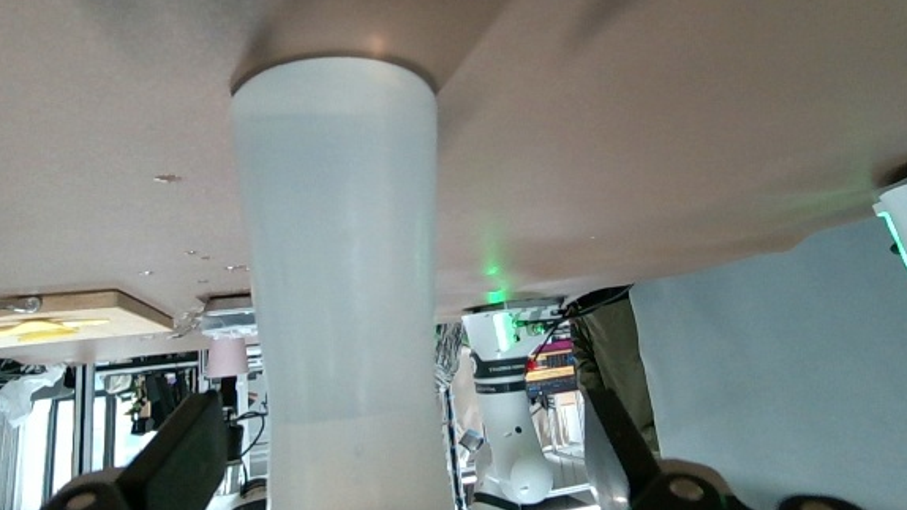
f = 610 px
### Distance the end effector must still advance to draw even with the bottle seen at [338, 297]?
Roughly 8 millimetres ahead of the tips.

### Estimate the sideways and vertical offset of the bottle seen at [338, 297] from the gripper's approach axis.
The gripper should go 19 millimetres to the left and 25 millimetres up.

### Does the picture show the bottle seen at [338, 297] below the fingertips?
No.

